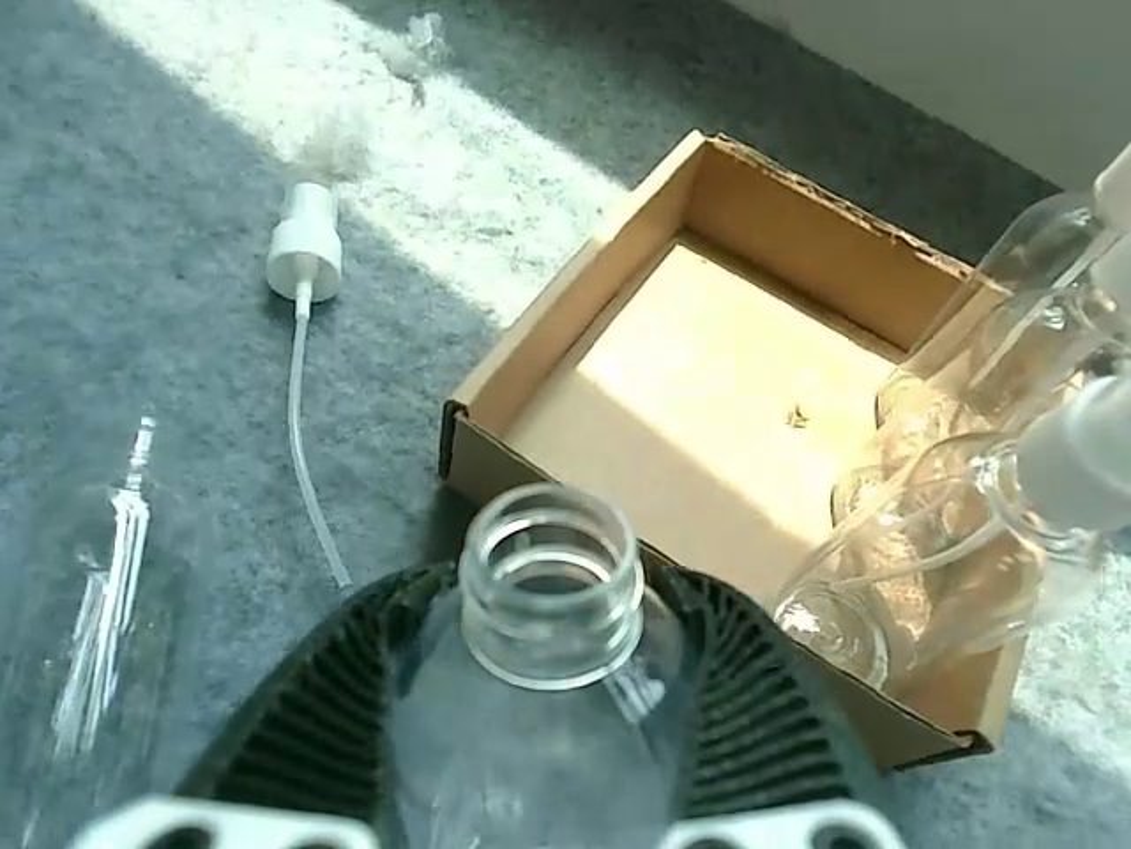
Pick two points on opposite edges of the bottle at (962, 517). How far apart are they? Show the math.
Real size ~ 4.3 cm
Edge pixels: (930, 449), (1017, 634)
Size in pixels = sqrt((1017 - 930)**2 + (634 - 449)**2) = 204 px
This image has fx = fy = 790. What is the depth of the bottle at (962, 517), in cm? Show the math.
Depth = focal length * real size / size in pixels = 790 * 4.3 / 204 = 16.7 cm
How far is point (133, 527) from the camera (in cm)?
21.3
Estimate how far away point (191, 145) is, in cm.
29.1
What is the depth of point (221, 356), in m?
0.25
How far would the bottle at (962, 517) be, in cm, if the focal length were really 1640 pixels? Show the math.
Depth = focal length * real size / size in pixels = 1640 * 4.3 / 204 = 34.6 cm
